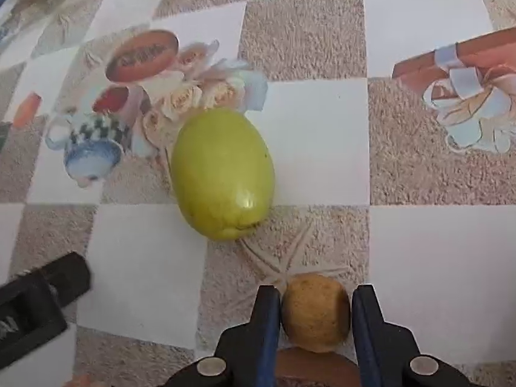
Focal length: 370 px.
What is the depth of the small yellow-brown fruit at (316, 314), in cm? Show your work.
Real size ≈ 2.8 cm
Endpoints: (316, 272), (316, 352)
Apparent size = 352 - 272 = 80 px
Distance = focal length · real size / apparent size = 370 · 2.8 / 80 = 12.9 cm
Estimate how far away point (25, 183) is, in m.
0.18
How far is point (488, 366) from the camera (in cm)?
11.6
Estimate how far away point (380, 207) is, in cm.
14.5
